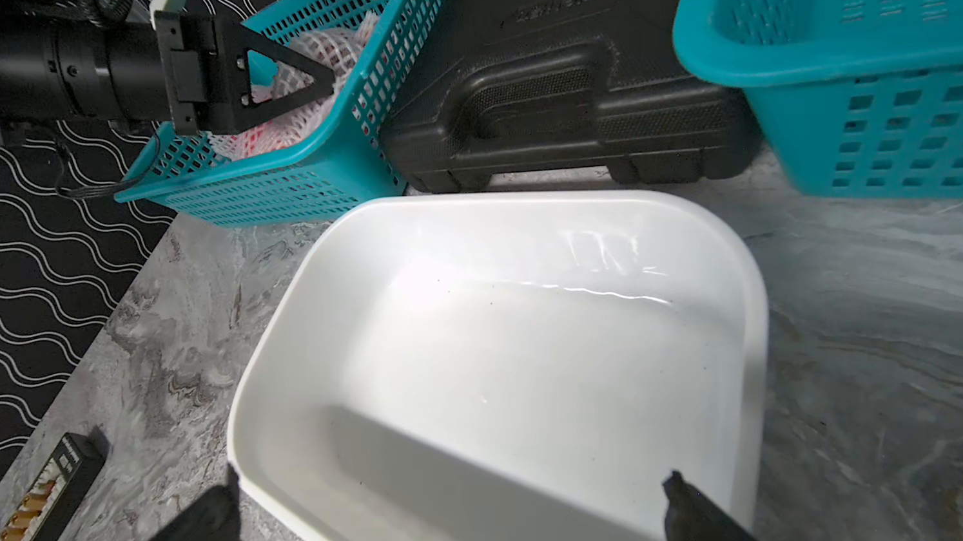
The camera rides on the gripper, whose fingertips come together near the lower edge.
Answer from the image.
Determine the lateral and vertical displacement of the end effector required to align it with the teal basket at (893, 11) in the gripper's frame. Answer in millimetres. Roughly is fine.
right by 226mm / up by 97mm

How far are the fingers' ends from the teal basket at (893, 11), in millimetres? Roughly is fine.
around 315mm

